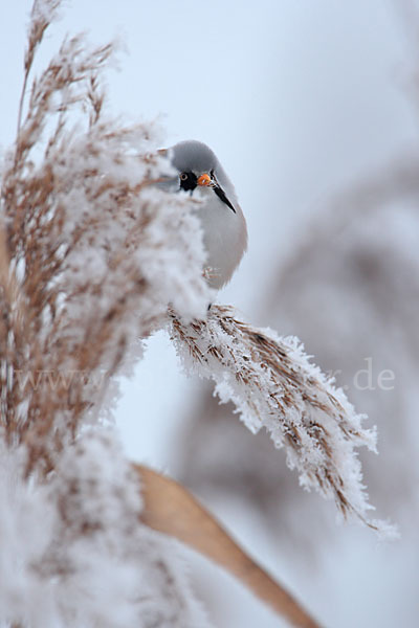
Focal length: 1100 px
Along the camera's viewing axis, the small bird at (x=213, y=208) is 491 mm out.
